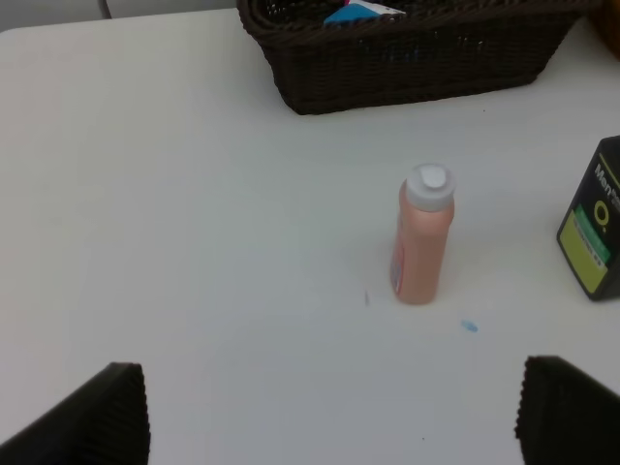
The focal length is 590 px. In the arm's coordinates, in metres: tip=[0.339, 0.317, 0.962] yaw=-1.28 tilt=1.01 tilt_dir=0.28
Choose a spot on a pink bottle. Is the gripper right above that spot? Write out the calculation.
Pink bottle: at (427, 191)
Going straight down, the gripper lands: below the image
Offset right in the image ≈ 0.065 m
Offset up in the image ≈ 0.168 m
Image right, in the arm's axes = (cos(yaw), sin(yaw)) = (cos(-1.28), sin(-1.28)) = (0.287, -0.958)
Image up, in the arm's axes = (-sin(yaw), cos(yaw)) = (0.958, 0.287)
Move = offset right × image right + offset up × image up = 0.065 × (0.287, -0.958) + 0.168 × (0.958, 0.287) = (0.180, -0.014) m
Goal = tip + move = (0.339, 0.317) + (0.180, -0.014) = (0.519, 0.303) m
Length of the move = √(0.180² + (-0.014)²) = 0.181 m
Lined up (within 0.02 m)? 0.181 ≥ 0.02, so no
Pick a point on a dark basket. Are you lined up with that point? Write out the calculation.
Dark basket: at (450, 47)
Going straight down, the gripper lands: below the image
Offset right in the image ≈ 0.117 m
Offset up in the image ≈ 0.365 m
Image right, in the arm's axes = (cos(yaw), sin(yaw)) = (cos(-1.28), sin(-1.28)) = (0.287, -0.958)
Image up, in the arm's axes = (-sin(yaw), cos(yaw)) = (0.958, 0.287)
Move = offset right × image right + offset up × image up = 0.117 × (0.287, -0.958) + 0.365 × (0.958, 0.287) = (0.383, -0.007) m
Goal = tip + move = (0.339, 0.317) + (0.383, -0.007) = (0.722, 0.310) m
Length of the move = √(0.383² + (-0.007)²) = 0.383 m
Lined up (within 0.02 m)? 0.383 ≥ 0.02, so no
